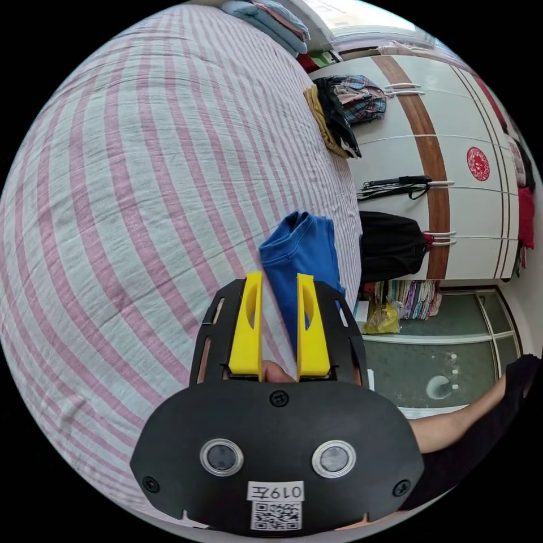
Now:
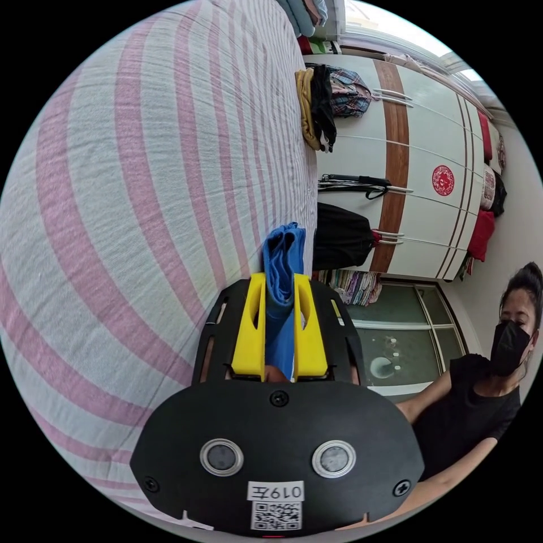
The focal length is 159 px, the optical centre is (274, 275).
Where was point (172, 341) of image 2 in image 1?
[202, 246]
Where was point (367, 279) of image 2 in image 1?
[425, 289]
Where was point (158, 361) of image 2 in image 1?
[190, 252]
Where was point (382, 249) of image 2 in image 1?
[436, 252]
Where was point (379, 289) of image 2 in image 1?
[439, 299]
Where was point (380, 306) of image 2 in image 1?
[440, 318]
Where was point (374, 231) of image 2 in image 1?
[426, 233]
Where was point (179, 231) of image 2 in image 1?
[215, 194]
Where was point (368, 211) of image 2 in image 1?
[415, 212]
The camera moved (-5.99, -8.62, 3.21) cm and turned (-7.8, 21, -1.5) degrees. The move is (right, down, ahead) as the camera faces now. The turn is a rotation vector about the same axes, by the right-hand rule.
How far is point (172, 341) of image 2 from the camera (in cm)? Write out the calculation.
In image 1: (202, 246)
Lens distortion: too large to triangulate
Depth by eye ≈ 7.4 cm
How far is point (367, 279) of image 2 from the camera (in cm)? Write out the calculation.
In image 1: (425, 289)
Lens distortion: too large to triangulate
Depth by eye ≈ 201.7 cm
